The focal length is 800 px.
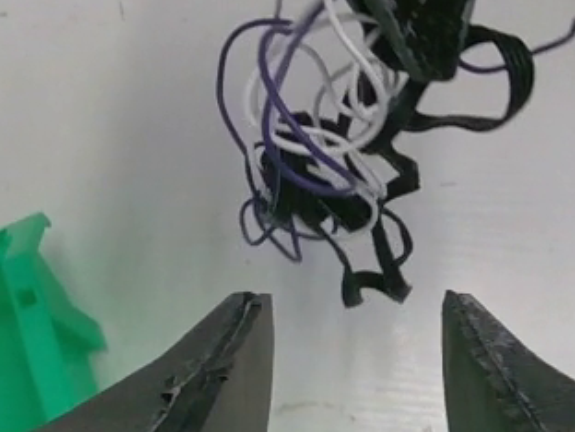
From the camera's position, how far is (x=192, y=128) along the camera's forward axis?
0.409 m

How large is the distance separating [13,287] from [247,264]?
0.111m

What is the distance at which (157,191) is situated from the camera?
0.399m

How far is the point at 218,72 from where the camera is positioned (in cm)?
41.8

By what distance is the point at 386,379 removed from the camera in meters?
0.354

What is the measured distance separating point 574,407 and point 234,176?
0.317 m

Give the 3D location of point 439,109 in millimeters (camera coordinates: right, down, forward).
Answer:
(77, -53, 396)

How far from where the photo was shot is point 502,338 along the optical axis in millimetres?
112

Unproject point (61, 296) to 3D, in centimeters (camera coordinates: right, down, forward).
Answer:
(-9.7, 3.5, 35.9)

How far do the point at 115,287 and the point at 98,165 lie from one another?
64 millimetres

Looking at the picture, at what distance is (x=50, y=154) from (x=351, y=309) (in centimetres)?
17.1

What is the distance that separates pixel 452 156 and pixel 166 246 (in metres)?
0.144

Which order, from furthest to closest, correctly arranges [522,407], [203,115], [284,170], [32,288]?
[203,115]
[32,288]
[284,170]
[522,407]

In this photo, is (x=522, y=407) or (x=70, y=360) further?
(x=70, y=360)

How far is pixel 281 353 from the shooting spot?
0.364 metres

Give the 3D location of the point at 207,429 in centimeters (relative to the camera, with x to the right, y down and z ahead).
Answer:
(-0.9, 2.3, 8.9)

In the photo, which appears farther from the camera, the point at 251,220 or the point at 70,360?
the point at 251,220

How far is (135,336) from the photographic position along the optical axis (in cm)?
37.5

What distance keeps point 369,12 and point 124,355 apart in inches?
9.21

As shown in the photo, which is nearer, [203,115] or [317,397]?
[317,397]

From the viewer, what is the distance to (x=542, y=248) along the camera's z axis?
36.6 centimetres

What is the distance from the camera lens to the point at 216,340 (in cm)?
11.7

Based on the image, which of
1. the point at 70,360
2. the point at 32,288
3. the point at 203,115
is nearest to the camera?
the point at 32,288
